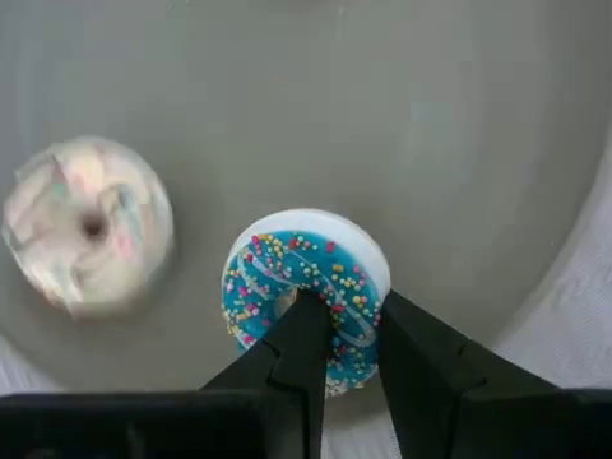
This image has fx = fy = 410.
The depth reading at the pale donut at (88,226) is 0.125 meters.
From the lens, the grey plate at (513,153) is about 0.116 meters away.
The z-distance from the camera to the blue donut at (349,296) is 0.091 meters.
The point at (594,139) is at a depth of 0.119 meters.
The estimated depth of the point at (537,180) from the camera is 0.117 meters.
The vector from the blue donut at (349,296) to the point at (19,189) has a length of 0.108 meters.
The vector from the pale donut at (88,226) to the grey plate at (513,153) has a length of 0.127 meters.
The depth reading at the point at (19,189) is 0.127 meters.
